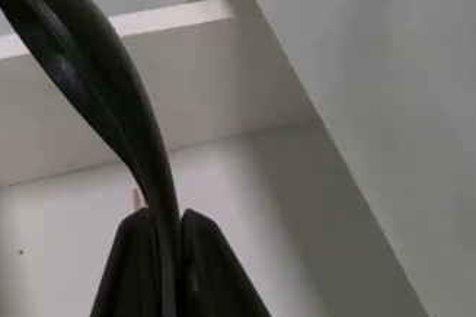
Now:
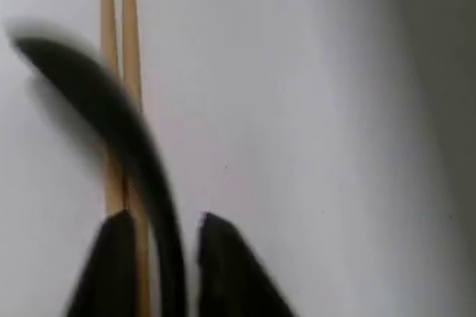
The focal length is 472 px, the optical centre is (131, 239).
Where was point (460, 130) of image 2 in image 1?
[309, 237]
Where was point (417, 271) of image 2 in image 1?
[295, 304]
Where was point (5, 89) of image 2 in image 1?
[96, 240]
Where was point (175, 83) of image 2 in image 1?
hidden
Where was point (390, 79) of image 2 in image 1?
[272, 217]
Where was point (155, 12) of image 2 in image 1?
hidden
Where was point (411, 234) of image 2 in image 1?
[290, 287]
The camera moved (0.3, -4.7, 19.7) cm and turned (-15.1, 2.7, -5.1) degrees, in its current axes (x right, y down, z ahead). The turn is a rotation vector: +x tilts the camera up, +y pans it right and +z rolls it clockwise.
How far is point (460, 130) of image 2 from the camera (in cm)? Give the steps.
Match in image 1: (309, 237)
Lens distortion: too large to triangulate
Depth: about 18.0 cm
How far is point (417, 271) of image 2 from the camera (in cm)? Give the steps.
Match in image 1: (295, 304)
Lens distortion: small
Without the rotation = (295, 304) rotated by (15.1, -2.7, 5.1) degrees = (269, 192)
Parallax in x = 269 - 417 = -148 px
Pixels from centre = 269 - 131 = 138 px
Depth = (focal length * move right - pixels from centre * move ahead) / parallax = (472 * 0.3 - 138 * 19.7) / (-148) = (141.6 - 2718.6) / (-148) = -2577 / (-148) = 17.4 cm
